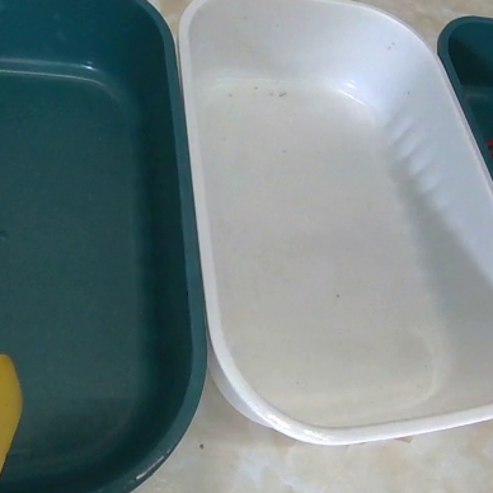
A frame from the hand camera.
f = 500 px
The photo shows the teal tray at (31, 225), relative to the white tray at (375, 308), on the left.
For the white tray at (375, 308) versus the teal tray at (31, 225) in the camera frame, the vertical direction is down.
